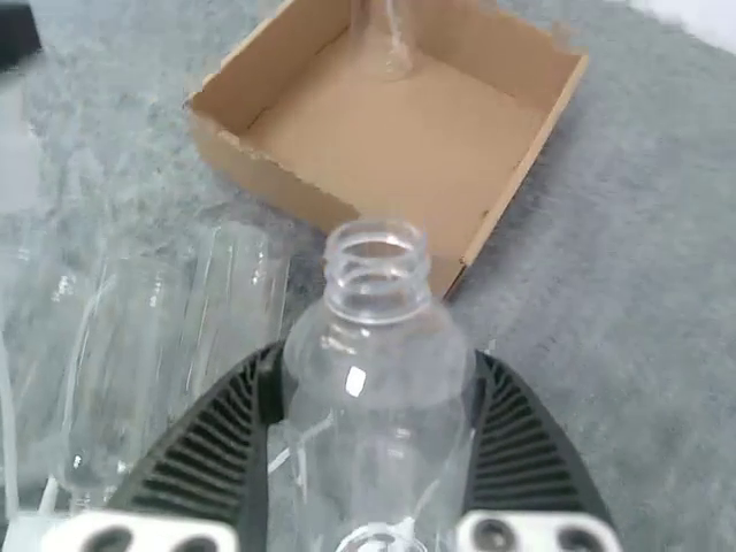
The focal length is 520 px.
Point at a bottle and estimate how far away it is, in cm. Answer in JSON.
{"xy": [380, 361], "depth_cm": 10.9}
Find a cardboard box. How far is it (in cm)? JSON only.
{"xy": [432, 148], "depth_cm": 32.7}
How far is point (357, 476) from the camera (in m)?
0.116
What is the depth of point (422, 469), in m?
0.116
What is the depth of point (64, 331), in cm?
25.7
